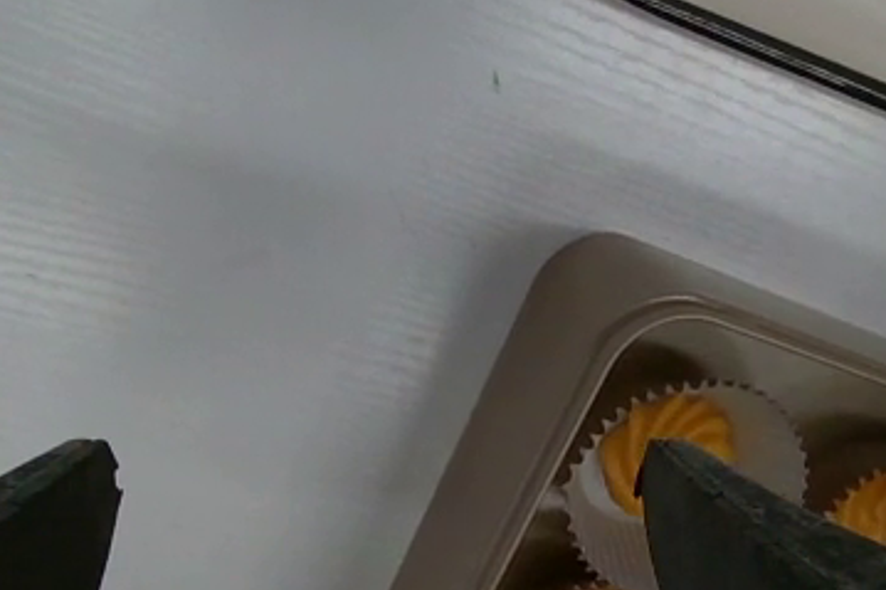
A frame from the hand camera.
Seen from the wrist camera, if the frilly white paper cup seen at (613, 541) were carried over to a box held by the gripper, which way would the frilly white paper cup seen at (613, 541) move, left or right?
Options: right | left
left
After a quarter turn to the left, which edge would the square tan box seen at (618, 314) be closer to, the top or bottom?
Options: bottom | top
top
